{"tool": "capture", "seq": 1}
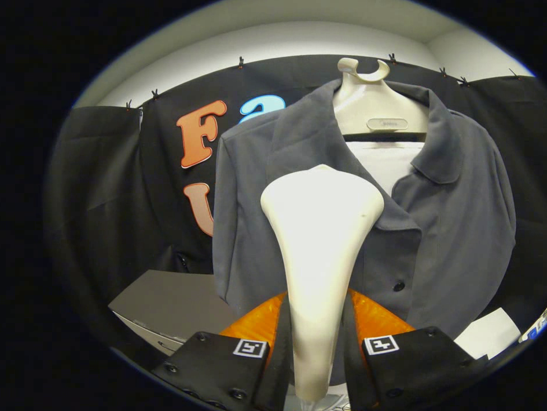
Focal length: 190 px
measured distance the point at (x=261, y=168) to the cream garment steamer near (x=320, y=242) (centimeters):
12
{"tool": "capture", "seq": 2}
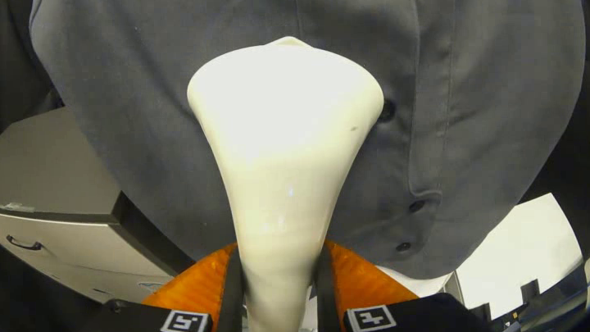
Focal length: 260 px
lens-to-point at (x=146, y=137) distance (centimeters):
18
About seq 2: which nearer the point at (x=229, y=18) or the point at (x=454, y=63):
point at (x=229, y=18)
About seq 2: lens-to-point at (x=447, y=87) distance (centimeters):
17
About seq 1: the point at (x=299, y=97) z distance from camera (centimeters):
70
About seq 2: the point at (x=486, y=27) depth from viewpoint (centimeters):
13
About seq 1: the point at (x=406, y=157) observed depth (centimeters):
16
